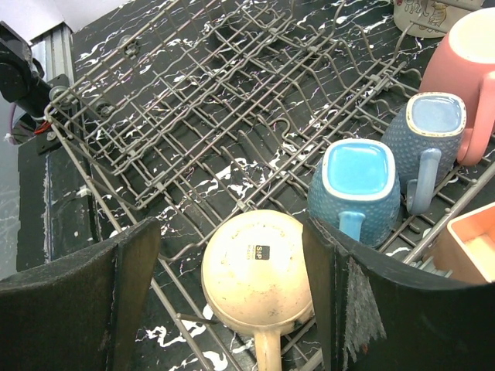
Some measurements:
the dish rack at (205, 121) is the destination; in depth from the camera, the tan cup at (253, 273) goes farther
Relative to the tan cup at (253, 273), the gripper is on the left.
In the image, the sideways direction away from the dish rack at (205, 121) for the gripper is right.
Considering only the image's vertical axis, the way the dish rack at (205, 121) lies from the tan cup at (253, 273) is up.
